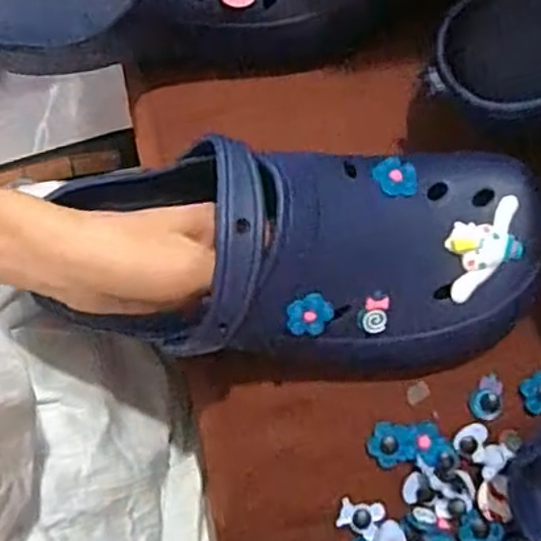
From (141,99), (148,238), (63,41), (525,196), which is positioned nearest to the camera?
(148,238)

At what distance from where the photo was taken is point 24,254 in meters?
0.367

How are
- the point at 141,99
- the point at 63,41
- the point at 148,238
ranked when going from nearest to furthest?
the point at 148,238
the point at 63,41
the point at 141,99

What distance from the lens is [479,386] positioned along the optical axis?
45.6 cm

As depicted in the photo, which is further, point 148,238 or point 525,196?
point 525,196

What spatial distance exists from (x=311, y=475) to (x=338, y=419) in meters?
0.036

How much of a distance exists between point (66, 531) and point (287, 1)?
33.2cm

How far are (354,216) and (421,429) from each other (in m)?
0.144

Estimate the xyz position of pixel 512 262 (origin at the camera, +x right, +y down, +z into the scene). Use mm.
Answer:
(133, -4, 405)

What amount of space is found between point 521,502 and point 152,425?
0.771ft

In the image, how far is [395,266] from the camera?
0.401 metres

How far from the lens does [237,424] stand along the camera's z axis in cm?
46.5

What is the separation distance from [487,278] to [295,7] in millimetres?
199

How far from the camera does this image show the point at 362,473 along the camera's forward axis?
0.453m

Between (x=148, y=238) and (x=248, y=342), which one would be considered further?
(x=248, y=342)

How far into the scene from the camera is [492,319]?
0.423 meters

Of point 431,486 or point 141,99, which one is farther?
point 141,99

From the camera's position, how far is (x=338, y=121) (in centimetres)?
52.5

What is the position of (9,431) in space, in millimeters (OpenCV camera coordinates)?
(-117, 72, 356)

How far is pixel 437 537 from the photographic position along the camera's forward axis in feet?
1.453

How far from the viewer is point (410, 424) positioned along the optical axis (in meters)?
0.454

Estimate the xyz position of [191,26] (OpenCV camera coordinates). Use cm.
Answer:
(-4.8, -14.8, 45.0)

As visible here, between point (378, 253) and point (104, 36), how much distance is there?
21.2cm
